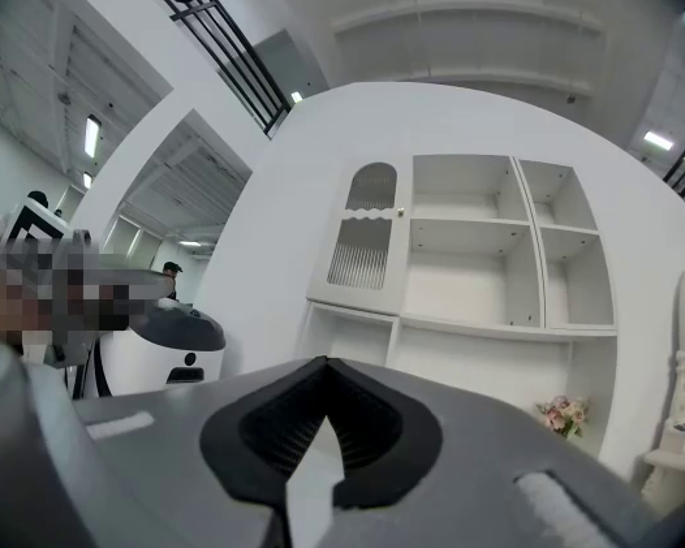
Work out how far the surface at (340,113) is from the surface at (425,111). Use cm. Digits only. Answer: 72.2
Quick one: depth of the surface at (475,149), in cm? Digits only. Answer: 85.3
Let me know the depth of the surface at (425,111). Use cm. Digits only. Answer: 108.2
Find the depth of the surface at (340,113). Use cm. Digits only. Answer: 140.4
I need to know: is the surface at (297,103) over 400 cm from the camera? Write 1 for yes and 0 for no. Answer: 0
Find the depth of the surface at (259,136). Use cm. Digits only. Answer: 151.1
